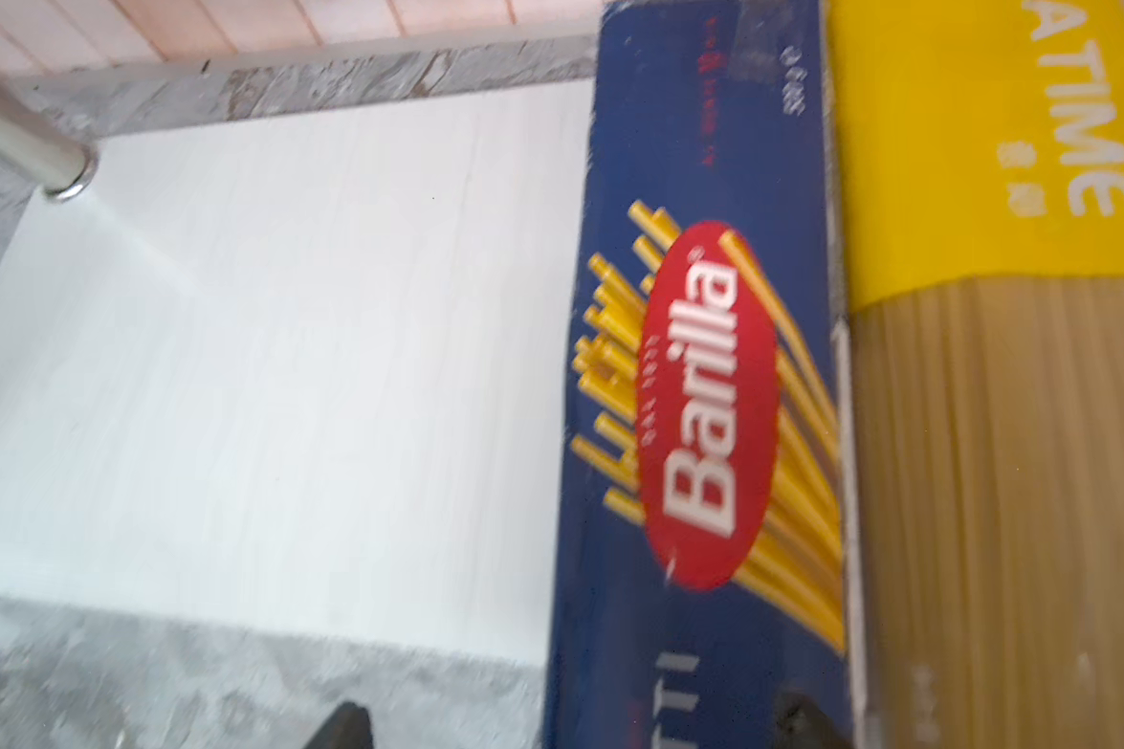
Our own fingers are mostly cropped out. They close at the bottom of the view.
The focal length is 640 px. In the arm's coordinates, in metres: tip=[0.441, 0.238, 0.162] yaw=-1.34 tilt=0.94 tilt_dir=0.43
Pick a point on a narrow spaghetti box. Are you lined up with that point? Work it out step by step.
Narrow spaghetti box: at (699, 402)
Spot straight below the gripper: (607, 724)
Gap right in the picture ≈ 0.025 m
Gap up in the picture ≈ 0.062 m
Picture right, in the arm's axes = (cos(yaw), sin(yaw)) = (cos(-1.34), sin(-1.34)) = (0.229, -0.973)
Picture up, in the arm's axes = (-sin(yaw), cos(yaw)) = (0.973, 0.229)
Move = gap right × picture right + gap up × picture up = 0.025 × (0.229, -0.973) + 0.062 × (0.973, 0.229) = (0.066, -0.010) m
Target = tip + move = (0.441, 0.238) + (0.066, -0.010) = (0.507, 0.228) m
Length of the move = √(0.066² + (-0.010)²) = 0.067 m
Lined up (within 0.02 m)? 0.067 ≥ 0.02, so no
